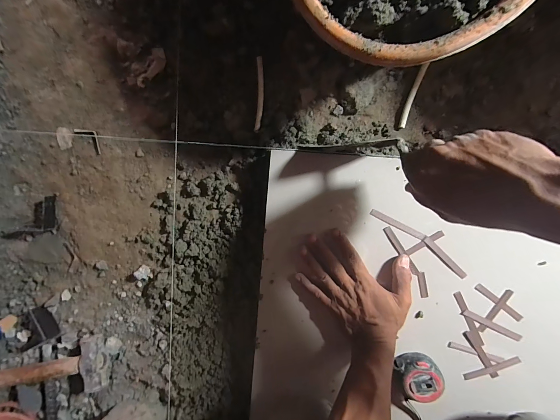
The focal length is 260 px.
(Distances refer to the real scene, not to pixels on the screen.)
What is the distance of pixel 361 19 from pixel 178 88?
0.340 meters

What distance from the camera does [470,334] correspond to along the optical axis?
37.6 cm

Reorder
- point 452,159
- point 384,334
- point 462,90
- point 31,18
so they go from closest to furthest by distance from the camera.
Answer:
point 452,159
point 384,334
point 462,90
point 31,18

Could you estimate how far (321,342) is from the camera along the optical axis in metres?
0.411

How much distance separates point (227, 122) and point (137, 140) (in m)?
0.179

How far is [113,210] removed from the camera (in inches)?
19.59

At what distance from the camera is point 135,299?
0.521 metres

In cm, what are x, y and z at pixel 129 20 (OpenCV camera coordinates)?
(-26.3, -33.1, 44.6)

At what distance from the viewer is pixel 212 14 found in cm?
41.6

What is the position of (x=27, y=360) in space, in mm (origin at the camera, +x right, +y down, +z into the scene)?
(-537, 319, 543)

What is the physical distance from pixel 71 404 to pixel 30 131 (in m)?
0.564

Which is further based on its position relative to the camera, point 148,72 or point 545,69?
point 148,72

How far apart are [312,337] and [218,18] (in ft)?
1.775

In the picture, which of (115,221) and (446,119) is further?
(115,221)

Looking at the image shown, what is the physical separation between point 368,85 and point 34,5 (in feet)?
1.990

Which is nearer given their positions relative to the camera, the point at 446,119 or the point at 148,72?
the point at 446,119

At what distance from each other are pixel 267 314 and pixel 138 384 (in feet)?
1.112

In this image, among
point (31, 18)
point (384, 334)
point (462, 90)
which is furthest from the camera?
point (31, 18)

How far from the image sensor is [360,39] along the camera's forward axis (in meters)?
0.242

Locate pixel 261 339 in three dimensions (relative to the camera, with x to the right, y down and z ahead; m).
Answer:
(-0.030, 0.215, 0.424)

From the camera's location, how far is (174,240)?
0.487 m

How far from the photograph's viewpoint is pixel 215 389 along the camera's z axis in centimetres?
49.0

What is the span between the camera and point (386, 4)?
235 mm
